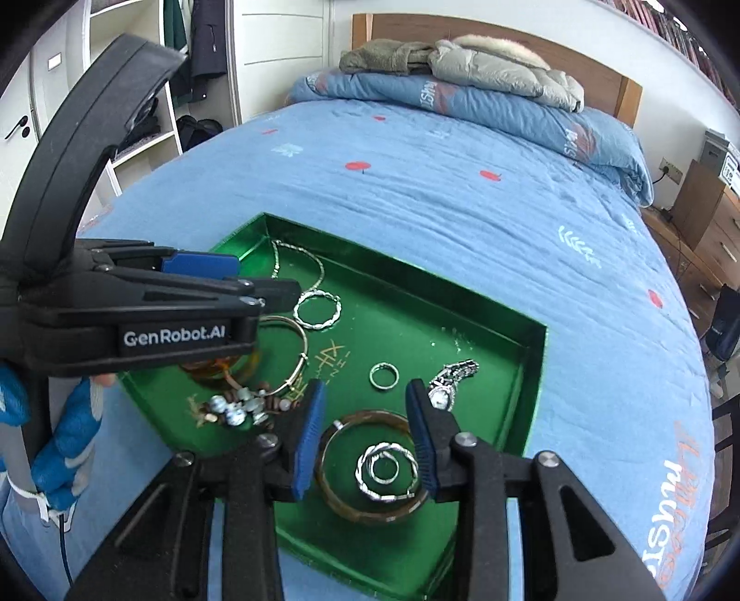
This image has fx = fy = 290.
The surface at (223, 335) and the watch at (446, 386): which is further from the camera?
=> The watch at (446, 386).
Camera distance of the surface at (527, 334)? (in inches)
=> 8.1 inches.
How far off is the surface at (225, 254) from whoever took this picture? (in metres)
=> 0.177 metres.
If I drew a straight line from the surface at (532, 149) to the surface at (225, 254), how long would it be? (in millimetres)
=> 921 millimetres.
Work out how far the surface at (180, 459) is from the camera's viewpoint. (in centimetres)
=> 6.1 centimetres.
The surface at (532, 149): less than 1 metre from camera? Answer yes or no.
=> Yes.
